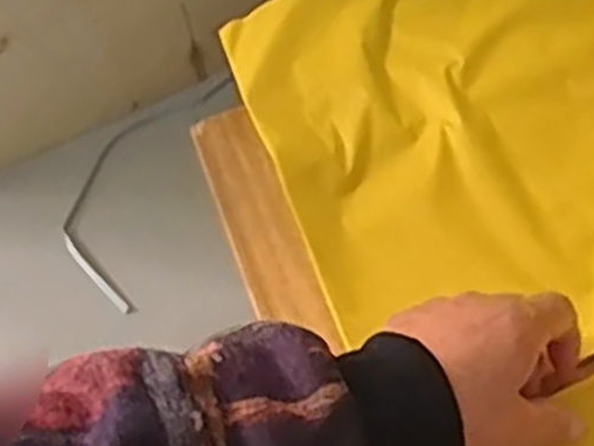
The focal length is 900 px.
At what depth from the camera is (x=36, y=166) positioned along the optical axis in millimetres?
1130

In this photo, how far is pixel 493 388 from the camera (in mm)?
374

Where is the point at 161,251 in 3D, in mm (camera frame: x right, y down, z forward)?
(-163, 32, 1100)

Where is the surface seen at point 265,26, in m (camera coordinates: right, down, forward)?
(-0.021, -0.133, 0.597)

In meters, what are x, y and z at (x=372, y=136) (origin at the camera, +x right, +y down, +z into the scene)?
(0.045, -0.052, 0.532)

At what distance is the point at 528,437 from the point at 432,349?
53 mm

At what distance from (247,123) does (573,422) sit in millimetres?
255

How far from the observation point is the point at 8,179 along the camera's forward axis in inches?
44.62

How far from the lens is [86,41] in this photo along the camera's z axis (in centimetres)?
106.8

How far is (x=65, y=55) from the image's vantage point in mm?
1067

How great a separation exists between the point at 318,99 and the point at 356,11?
0.086 metres

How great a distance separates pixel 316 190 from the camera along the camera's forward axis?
51.5 centimetres

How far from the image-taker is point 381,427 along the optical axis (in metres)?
0.350

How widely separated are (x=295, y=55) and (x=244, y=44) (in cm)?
4.2

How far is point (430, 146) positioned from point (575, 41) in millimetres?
128

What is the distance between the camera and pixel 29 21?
39.58 inches

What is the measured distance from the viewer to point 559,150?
0.523 meters

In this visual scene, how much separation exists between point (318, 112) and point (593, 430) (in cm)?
23.7
